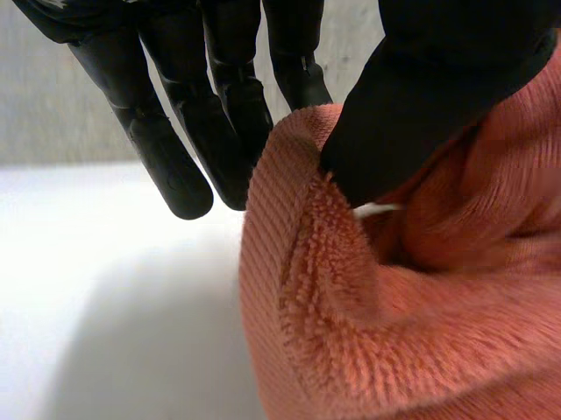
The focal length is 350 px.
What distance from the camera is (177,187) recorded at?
0.119 metres

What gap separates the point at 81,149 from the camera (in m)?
0.554

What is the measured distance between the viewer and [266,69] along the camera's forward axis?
1.915 feet

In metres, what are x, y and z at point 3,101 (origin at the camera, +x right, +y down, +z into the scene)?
(-0.414, -0.167, 0.508)

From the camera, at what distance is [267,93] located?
0.598 meters

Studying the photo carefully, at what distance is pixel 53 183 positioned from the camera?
44.5cm

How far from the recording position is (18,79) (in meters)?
0.504

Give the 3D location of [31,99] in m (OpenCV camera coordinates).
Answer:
(-0.377, -0.172, 0.516)

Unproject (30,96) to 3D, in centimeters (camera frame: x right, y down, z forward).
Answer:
(-37.9, -17.6, 51.4)

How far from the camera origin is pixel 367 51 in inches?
24.19

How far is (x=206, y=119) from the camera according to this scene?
0.129 metres

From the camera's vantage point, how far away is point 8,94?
507mm
